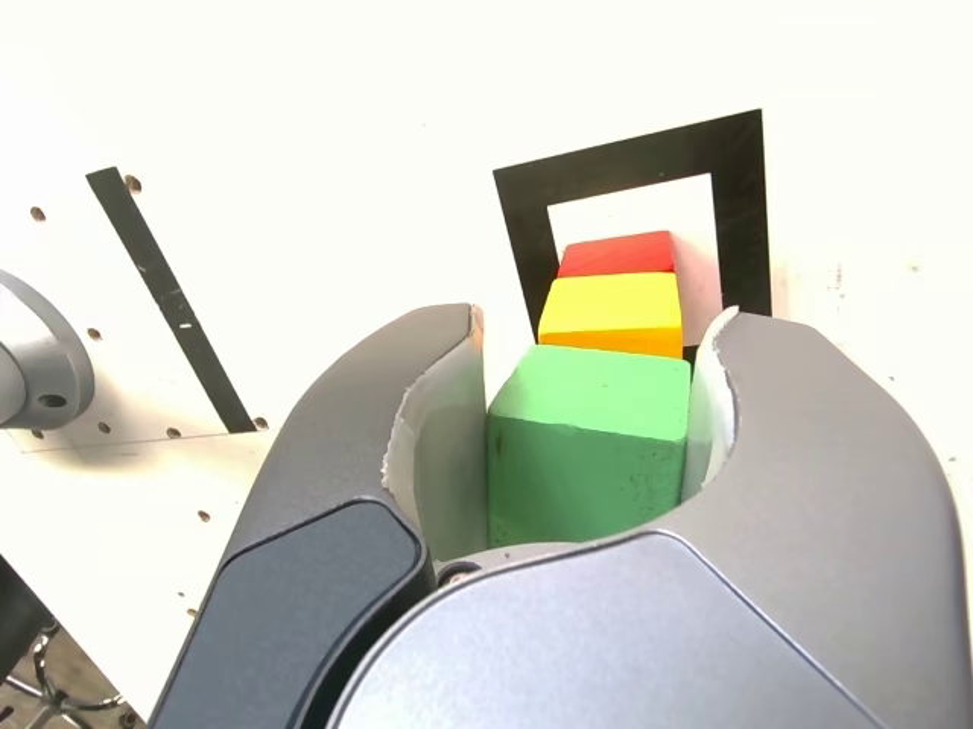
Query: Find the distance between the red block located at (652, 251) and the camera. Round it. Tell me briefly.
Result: 22 cm from the camera.
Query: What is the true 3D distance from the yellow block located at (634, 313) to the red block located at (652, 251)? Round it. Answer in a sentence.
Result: It comes to 5 cm.
